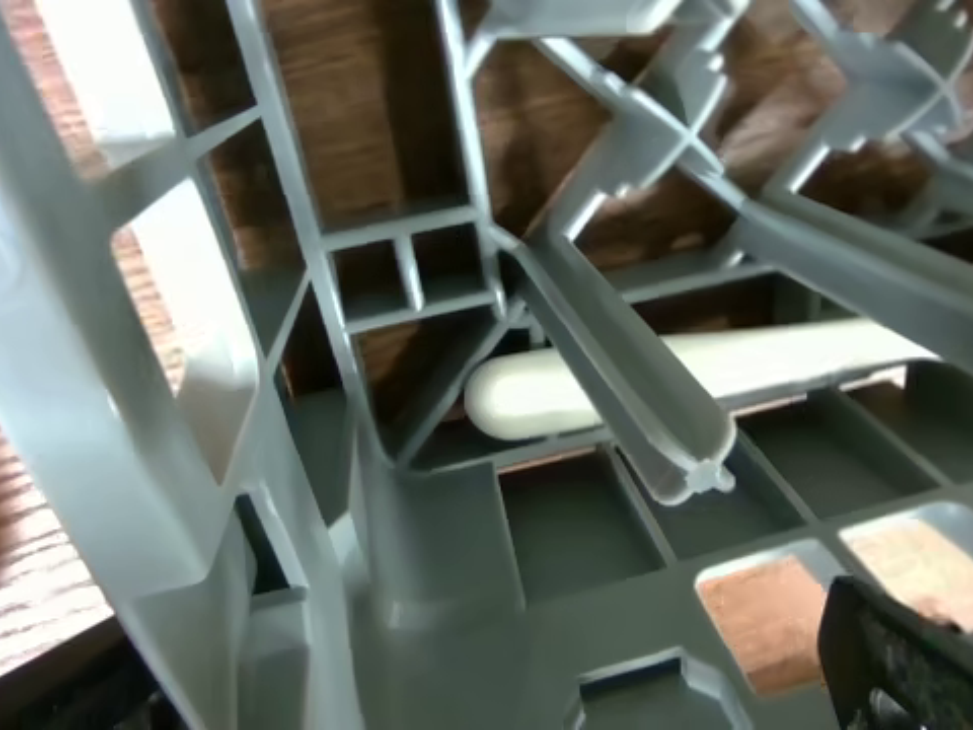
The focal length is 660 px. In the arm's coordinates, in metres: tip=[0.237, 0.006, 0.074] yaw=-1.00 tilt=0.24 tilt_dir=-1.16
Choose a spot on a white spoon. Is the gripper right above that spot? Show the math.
White spoon: at (771, 366)
Going straight down, the gripper lands at: (450, 363)
Gap right in the image ≈ 0.077 m
Gap up in the image ≈ 0.001 m
Image right, in the arm's axes = (cos(yaw), sin(yaw)) = (cos(-1.00), sin(-1.00)) = (0.540, -0.841)
Image up, in the arm's axes = (-sin(yaw), cos(yaw)) = (0.841, 0.540)
Move = gap right × image right + gap up × image up = 0.077 × (0.540, -0.841) + 0.001 × (0.841, 0.540) = (0.042, -0.064) m
New position = tip + move = (0.237, 0.006) + (0.042, -0.064) = (0.279, -0.058) m
Distance to move = √(0.042² + (-0.064)²) = 0.077 m
Lined up (within 0.02 m)? 0.077 ≥ 0.02, so no
